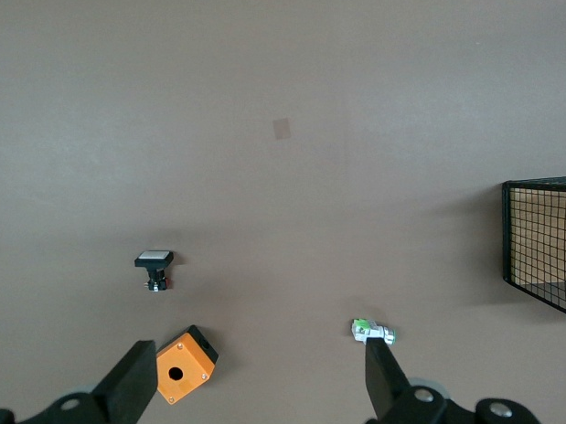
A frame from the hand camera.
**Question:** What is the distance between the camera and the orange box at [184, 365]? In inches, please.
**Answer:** around 20.4 in

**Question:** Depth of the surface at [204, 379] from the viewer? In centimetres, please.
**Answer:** around 51.8 cm

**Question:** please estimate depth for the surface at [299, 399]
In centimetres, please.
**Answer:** around 59.0 cm

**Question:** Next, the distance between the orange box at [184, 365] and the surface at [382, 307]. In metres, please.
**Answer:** around 0.316 m

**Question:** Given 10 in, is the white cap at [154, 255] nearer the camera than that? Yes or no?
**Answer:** no

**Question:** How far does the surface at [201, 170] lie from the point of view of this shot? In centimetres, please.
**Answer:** around 54.9 cm

